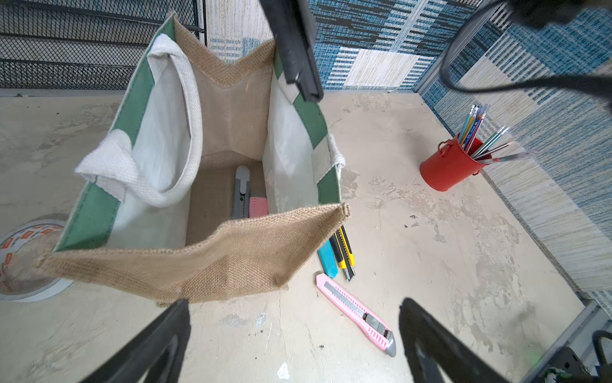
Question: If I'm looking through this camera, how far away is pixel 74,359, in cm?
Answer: 24.8

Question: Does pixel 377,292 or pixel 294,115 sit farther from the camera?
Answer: pixel 377,292

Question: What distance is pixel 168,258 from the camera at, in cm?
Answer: 13.7

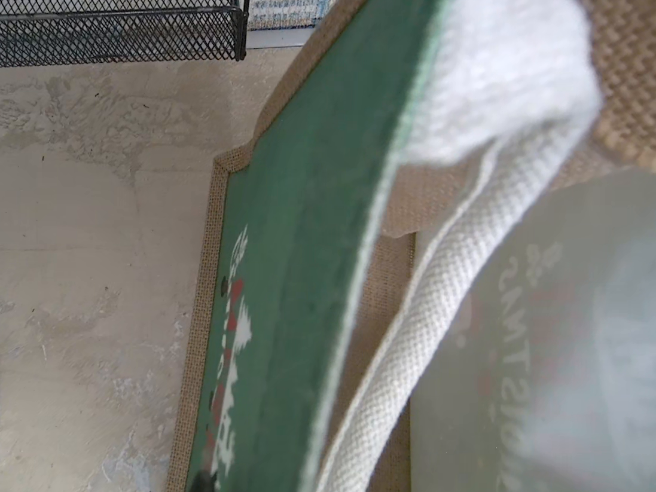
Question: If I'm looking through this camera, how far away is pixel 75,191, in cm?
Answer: 30.3

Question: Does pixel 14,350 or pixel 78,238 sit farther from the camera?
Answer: pixel 78,238

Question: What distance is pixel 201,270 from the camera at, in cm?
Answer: 30.2

